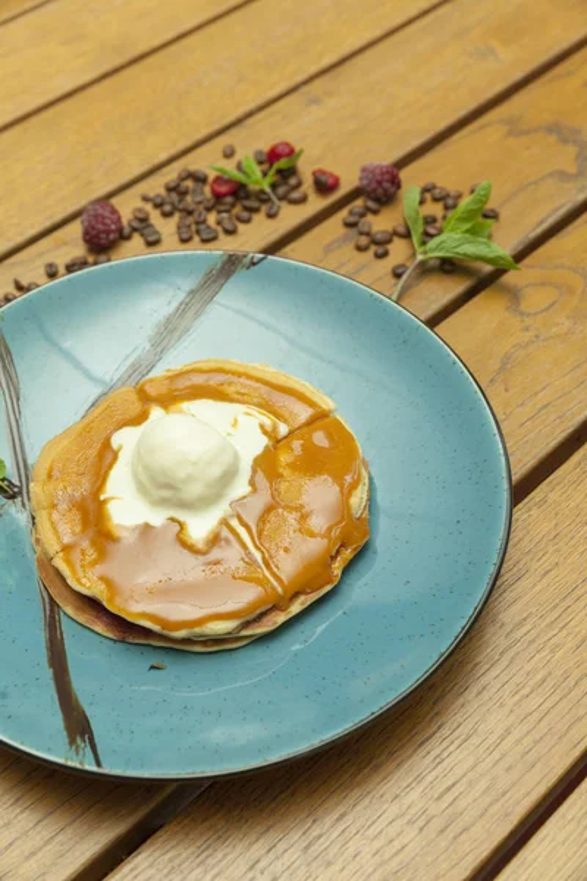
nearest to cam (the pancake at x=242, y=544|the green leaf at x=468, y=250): The pancake.
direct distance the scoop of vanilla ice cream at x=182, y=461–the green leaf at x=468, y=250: 22.5 centimeters.
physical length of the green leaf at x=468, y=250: 4.9 centimeters.
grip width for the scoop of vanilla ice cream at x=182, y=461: 4.5 centimeters.
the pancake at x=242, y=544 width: 14.7 centimeters.
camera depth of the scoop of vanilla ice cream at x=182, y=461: 60.0 centimeters.
